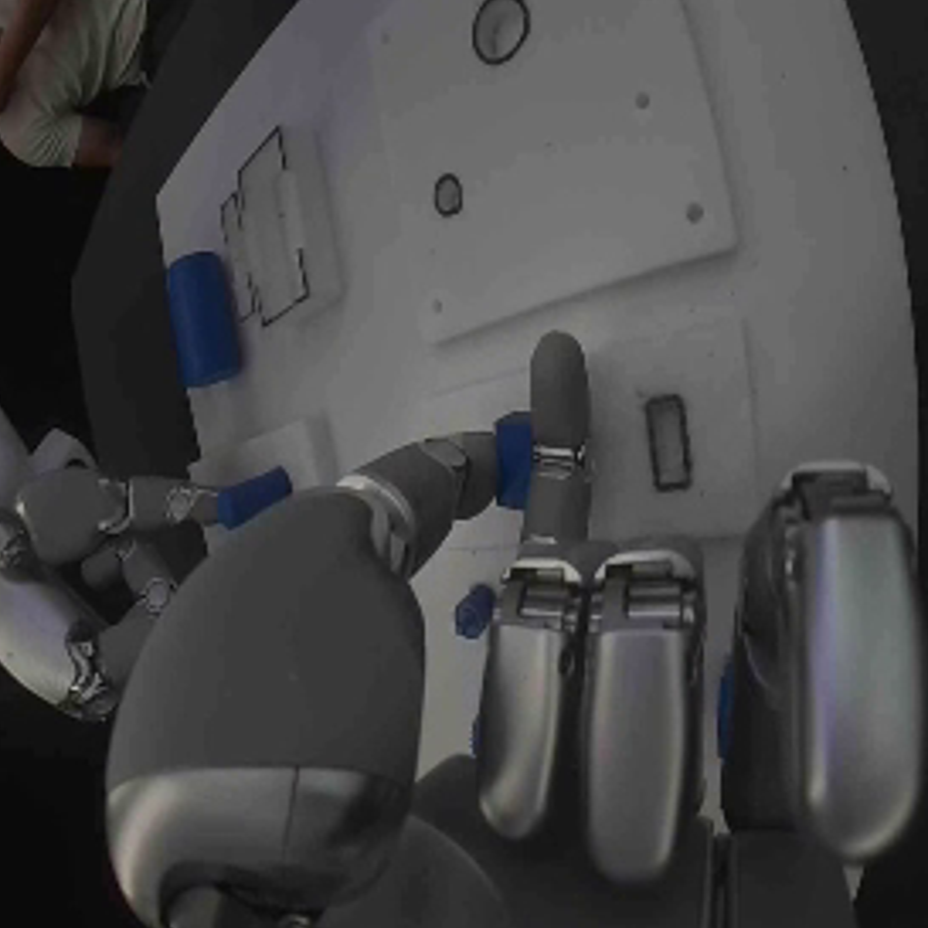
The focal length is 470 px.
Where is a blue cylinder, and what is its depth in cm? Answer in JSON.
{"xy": [198, 287], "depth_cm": 21.2}
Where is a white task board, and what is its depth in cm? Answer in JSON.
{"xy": [582, 161], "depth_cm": 12.0}
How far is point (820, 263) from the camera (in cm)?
9.8
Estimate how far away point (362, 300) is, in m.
0.183
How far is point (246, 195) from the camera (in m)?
0.187
